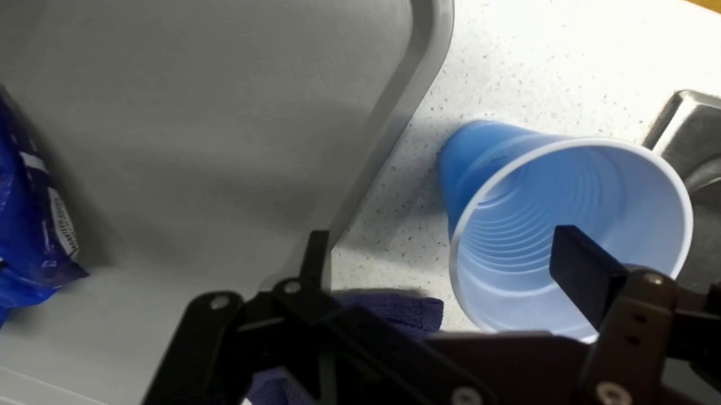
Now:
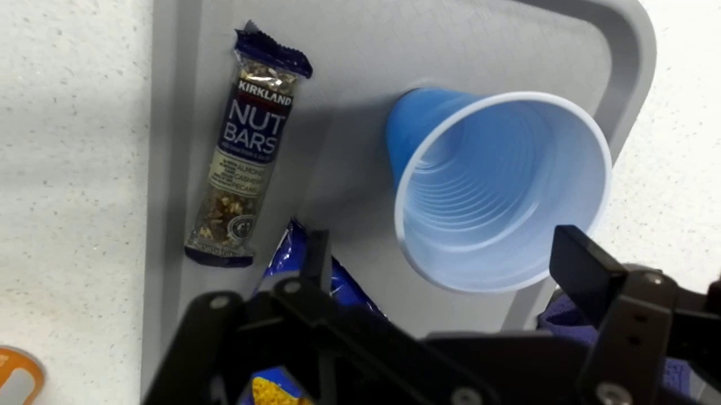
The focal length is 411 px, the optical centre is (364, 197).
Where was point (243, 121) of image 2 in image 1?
out of view
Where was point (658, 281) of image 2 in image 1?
on the gripper
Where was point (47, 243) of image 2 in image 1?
out of view
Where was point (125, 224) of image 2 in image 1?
out of view
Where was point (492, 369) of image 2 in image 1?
on the gripper
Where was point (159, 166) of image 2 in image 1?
out of view
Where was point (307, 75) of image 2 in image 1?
out of view
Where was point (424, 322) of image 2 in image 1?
[159, 280]
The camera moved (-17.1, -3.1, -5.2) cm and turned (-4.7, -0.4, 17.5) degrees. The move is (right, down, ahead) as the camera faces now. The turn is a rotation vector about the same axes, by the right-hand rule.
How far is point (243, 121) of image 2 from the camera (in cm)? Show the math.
Same point in image 1: out of view, so can't triangulate
Depth by eye ≈ 23.9 cm
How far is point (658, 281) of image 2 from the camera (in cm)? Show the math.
Same point in image 1: it moves with the camera, so can't triangulate
Depth by eye ≈ 11.0 cm
